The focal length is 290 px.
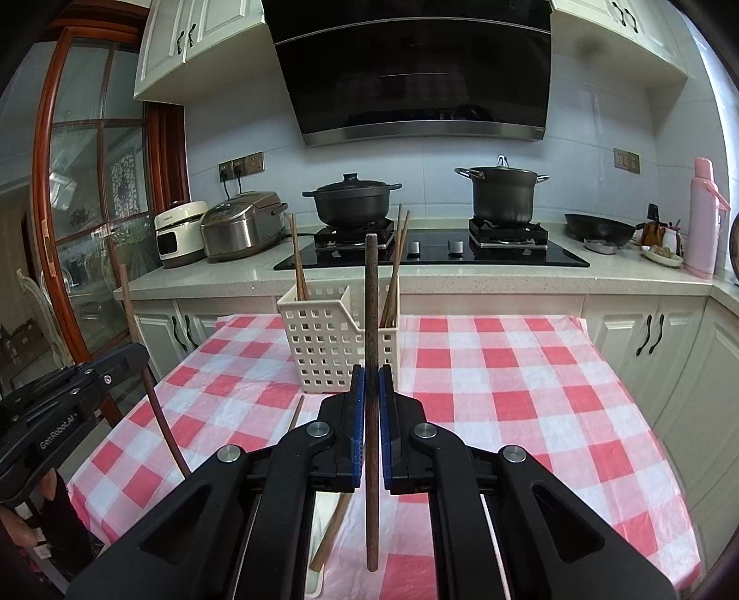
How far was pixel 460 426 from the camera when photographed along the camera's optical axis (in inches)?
12.50

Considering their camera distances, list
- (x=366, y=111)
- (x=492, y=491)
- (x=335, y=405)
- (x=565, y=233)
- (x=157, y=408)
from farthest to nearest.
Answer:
(x=565, y=233) → (x=366, y=111) → (x=157, y=408) → (x=335, y=405) → (x=492, y=491)

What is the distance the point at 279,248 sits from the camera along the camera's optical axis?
3.218ft

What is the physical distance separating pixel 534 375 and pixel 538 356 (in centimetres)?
5.4

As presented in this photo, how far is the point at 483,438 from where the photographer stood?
0.963 feet

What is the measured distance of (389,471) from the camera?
6.8 centimetres

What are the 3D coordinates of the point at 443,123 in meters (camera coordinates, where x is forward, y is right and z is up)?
(0.831, 0.252, 0.638)

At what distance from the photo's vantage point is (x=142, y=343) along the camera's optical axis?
87.4 centimetres

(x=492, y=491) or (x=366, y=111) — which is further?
(x=366, y=111)

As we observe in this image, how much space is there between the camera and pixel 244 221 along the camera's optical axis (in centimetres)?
84.7

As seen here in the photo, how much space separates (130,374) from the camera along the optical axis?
134 millimetres

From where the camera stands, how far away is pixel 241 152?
108.6cm

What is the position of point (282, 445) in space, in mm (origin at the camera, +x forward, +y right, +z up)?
(71, -25, -39)

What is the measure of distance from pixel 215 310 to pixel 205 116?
108.5 centimetres

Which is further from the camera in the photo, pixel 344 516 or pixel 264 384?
pixel 264 384

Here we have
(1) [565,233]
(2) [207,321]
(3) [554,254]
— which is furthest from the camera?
(1) [565,233]

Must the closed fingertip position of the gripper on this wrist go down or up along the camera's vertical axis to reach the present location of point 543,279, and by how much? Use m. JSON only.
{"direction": "up", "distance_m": 0.090}

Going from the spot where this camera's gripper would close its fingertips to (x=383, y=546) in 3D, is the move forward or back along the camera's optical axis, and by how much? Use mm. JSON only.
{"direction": "forward", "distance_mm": 57}

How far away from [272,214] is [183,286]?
42.9 centimetres

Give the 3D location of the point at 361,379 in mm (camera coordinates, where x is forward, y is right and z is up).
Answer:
(113, -4, -30)

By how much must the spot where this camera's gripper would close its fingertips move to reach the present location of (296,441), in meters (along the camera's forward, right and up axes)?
(-0.057, -0.022, -0.002)

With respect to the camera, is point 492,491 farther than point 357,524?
No

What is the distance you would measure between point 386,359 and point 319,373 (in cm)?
9.7

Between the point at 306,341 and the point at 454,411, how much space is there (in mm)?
214

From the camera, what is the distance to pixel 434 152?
0.974 metres

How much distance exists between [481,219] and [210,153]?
1269mm

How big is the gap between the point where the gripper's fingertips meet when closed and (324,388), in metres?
0.286
